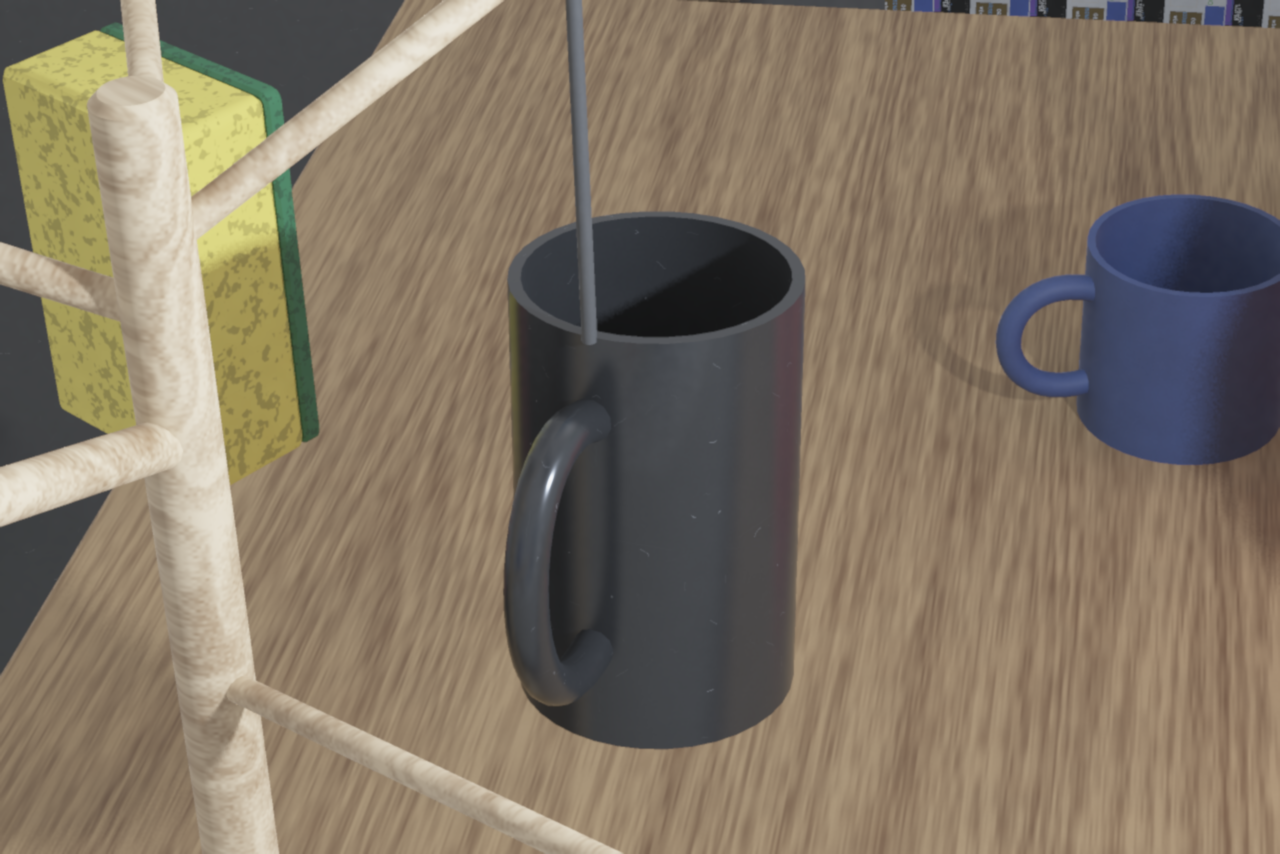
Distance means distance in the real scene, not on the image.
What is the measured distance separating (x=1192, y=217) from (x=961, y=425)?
12.4cm

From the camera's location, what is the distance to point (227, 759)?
1.951 feet

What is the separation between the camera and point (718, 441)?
2.001ft

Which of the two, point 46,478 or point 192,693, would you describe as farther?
point 192,693

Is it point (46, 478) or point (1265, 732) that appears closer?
point (46, 478)

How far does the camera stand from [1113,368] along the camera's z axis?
3.483ft

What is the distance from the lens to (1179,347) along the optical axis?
1040mm

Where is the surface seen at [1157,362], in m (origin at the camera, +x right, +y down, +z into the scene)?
(0.197, -0.025, 1.047)

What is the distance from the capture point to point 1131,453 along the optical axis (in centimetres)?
107.4

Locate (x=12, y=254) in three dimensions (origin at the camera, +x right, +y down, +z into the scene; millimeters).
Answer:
(-123, -34, 539)

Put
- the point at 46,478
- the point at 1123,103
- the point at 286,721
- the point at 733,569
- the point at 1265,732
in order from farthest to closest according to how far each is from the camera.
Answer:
the point at 1123,103 > the point at 1265,732 > the point at 733,569 > the point at 286,721 > the point at 46,478

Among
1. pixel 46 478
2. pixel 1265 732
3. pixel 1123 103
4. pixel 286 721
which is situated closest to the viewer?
pixel 46 478

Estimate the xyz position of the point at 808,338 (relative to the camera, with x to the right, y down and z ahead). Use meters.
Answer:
(0.071, -0.037, 1.156)

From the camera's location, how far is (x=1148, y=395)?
105.6 cm

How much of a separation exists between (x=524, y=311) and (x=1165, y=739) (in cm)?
40.1

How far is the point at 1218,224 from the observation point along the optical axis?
1.09 meters

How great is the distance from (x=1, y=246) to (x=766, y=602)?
200 mm

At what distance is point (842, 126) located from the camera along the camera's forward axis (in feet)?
4.33

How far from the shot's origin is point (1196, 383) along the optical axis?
1.05m

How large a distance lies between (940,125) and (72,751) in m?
0.56

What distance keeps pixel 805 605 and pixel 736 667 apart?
1.175 ft

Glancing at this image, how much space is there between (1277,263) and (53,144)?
20.52 inches
